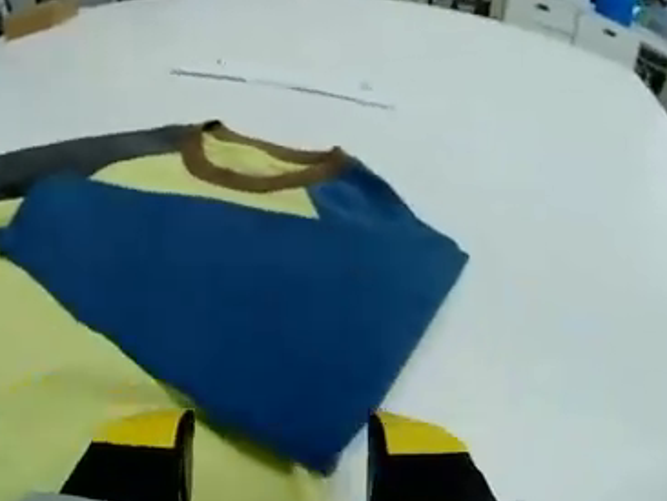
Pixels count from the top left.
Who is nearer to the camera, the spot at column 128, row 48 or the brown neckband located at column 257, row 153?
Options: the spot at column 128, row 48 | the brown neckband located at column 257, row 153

the brown neckband located at column 257, row 153

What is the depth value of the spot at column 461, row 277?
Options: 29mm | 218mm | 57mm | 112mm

218mm

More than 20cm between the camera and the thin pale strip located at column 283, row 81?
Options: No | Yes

Yes

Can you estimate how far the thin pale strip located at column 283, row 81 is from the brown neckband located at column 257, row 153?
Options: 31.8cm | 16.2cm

16.2cm

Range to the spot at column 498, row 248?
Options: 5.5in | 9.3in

9.3in

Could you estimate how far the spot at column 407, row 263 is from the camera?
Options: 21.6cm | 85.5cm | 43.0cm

21.6cm

